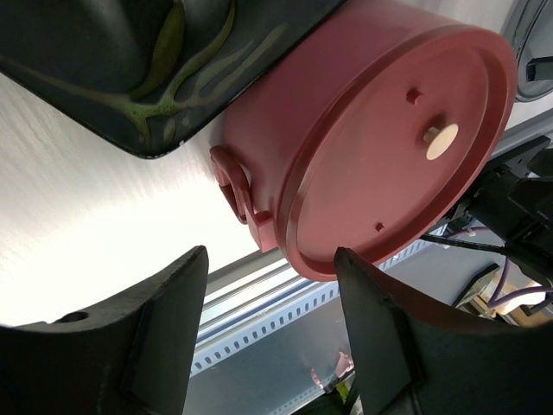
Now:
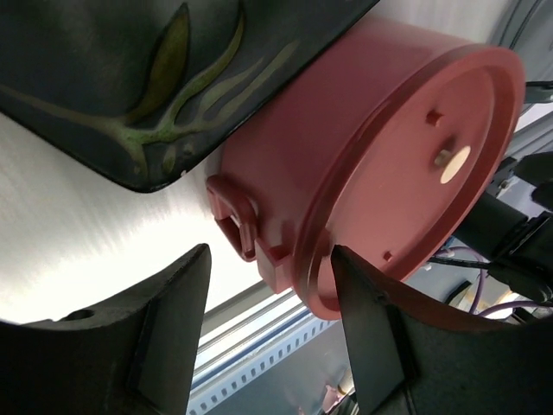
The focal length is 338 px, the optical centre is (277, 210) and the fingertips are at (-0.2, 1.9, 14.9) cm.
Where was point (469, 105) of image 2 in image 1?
[457, 82]
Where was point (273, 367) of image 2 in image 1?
[284, 327]
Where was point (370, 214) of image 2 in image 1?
[355, 186]
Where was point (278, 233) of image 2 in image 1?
[267, 198]
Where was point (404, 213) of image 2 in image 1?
[395, 187]
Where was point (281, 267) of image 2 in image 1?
[263, 227]
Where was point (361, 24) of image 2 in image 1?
[350, 4]
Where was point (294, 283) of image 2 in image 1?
[279, 244]
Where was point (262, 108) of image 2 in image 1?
[253, 86]
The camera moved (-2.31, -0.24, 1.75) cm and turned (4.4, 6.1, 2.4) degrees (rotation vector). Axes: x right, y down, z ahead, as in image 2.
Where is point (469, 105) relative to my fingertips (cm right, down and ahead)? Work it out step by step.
In image 1: (457, 82)
Lens distortion: small
Corrected for the turn = (457, 82) rotated by (-4.4, -6.1, -2.4) degrees = (405, 110)
Shift in x = 405 − 469 = -64 px
Pixels from centre = 405 − 277 = 128 px
Depth = (focal length × move right − pixels from centre × move ahead) / shift = (338 × (-2.31) − 128 × 1.75) / (-64) = (-780.78 − 224) / (-64) = -1004.78 / (-64) = 15.7 cm
Right of the camera = (x − centre x) × depth / focal length = (469 − 277) × 15.7 / 338 = 8.9 cm
Down from the camera = (y − centre y) × depth / focal length = (105 − 210) × 15.7 / 338 = -4.9 cm
Offset = (right, down, depth) − fingertips = (8.9, -4.9, 15.7) − (-0.2, 1.9, 14.9) = (9.1, -6.8, 0.8) cm
Between the fingers? no
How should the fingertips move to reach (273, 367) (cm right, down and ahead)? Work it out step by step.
In image 1: (284, 327)
Lens distortion: small
Corrected for the turn = (284, 327) rotated by (-4.4, -6.1, -2.4) degrees = (253, 358)
Shift in x = 253 − 273 = -20 px
Pixels from centre = 253 − 277 = -24 px
Depth = (focal length × move right − pixels from centre × move ahead) / shift = (338 × (-2.31) − (-24) × 1.75) / (-20) = (-780.78 − (-42)) / (-20) = -738.78 / (-20) = 36.9 cm
Right of the camera = (x − centre x) × depth / focal length = (273 − 277) × 36.9 / 338 = -0.4 cm
Down from the camera = (y − centre y) × depth / focal length = (367 − 210) × 36.9 / 338 = 17.1 cm
Offset = (right, down, depth) − fingertips = (-0.4, 17.1, 36.9) − (-0.2, 1.9, 14.9) = (-0.2, 15.2, 22.0) cm
Between the fingers? no
